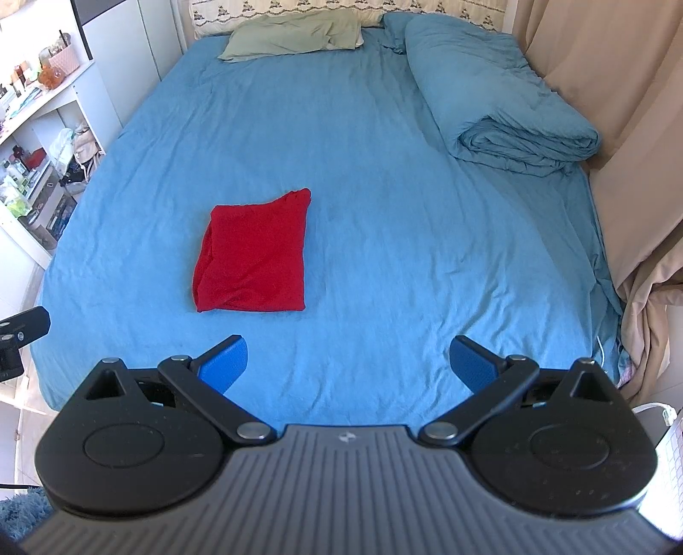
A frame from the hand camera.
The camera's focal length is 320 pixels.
Are the camera and point (156, 79) less than 600 mm apart? (Y/N)
Answer: N
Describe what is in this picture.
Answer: Two black robot arms or grippers reach toward a bed with a blue sheet, on which lie a folded red cloth, a pale green pillow and a bundled blue duvet, with cluttered white shelves on the left and beige curtains on the right.
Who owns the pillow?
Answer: The photo can't tell that.
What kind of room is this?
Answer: A bedroom.
What's the spatial distance between point (436, 61) and the rolled blue duvet located at (508, 115) (millimetres)?
Answer: 408
